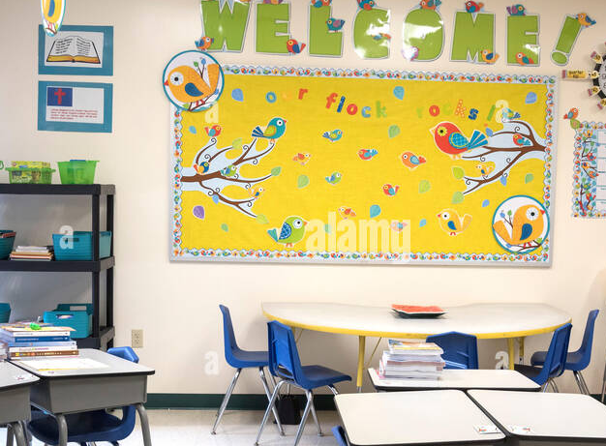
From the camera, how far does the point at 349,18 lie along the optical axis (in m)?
6.09

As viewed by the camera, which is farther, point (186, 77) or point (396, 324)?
point (186, 77)

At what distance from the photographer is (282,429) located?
219 inches

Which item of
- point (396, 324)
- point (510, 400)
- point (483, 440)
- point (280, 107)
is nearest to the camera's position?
point (483, 440)

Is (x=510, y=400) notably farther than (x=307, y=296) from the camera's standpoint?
No

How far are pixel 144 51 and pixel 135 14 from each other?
28 centimetres

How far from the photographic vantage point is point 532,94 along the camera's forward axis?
6109mm

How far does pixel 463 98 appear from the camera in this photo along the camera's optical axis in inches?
240

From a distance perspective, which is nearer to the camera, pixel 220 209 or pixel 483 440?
pixel 483 440

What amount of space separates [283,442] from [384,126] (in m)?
2.46

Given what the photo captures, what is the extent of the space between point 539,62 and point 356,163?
1614 mm

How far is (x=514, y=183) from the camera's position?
241 inches

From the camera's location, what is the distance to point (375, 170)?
6.08m

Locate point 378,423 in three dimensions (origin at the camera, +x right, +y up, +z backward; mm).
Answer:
(281, -749, -2926)

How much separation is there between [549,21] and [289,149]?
2213mm

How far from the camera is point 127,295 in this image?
6.10 meters

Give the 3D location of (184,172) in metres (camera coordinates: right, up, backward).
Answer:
(-0.87, 0.37, -6.06)

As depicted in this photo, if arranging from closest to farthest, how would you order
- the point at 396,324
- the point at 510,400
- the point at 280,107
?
the point at 510,400, the point at 396,324, the point at 280,107

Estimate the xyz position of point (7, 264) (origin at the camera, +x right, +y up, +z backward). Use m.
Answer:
(-1.99, -0.29, -5.55)

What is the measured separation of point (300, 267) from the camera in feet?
20.1

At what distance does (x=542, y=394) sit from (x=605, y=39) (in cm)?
372

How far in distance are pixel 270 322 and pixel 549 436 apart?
9.10ft

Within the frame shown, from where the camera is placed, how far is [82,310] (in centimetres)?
574
